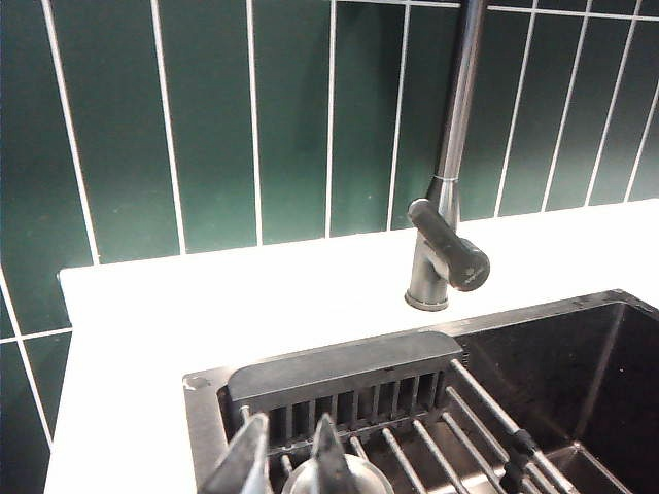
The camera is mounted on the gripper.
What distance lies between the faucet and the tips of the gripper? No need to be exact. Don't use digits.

thirty-five centimetres

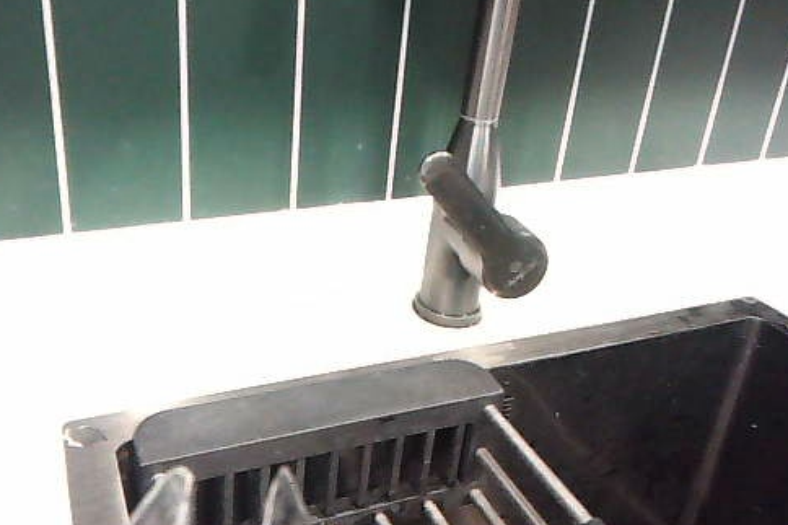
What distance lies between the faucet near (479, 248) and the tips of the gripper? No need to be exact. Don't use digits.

thirty-five centimetres

